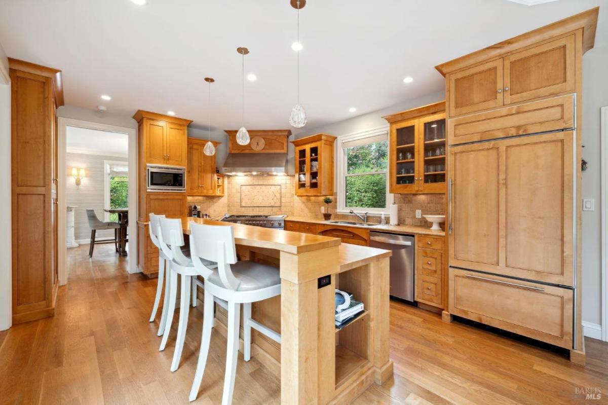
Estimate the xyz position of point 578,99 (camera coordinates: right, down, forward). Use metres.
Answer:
(2.07, -0.77, 2.02)

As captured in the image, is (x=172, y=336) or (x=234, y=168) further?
(x=234, y=168)

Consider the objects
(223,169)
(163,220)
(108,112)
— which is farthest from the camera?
(223,169)

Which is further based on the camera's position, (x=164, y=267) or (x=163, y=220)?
(x=164, y=267)

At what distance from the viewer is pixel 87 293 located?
3.46 metres

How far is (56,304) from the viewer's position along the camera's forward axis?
122 inches

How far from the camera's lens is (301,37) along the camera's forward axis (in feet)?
7.45

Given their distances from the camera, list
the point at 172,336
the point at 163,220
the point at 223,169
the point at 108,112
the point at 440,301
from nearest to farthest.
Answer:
the point at 163,220, the point at 172,336, the point at 440,301, the point at 108,112, the point at 223,169

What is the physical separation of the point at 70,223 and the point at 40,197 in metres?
5.15

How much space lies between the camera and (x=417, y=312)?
2.97m

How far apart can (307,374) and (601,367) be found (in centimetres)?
228

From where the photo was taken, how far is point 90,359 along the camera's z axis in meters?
2.05

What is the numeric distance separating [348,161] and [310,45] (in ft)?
8.23

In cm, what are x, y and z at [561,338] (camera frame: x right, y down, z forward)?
(199, 105, 208)

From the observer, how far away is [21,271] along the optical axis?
8.77 feet

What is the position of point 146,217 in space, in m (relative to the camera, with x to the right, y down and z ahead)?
(-2.40, 0.23, 4.08)

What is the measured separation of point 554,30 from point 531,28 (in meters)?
0.15

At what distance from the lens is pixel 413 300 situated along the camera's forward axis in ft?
10.2

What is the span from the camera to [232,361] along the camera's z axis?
1518mm

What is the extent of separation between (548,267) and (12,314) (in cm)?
483

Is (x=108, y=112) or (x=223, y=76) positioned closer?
(x=223, y=76)

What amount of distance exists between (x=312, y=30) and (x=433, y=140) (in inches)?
77.2

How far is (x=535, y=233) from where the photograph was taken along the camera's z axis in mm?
2199
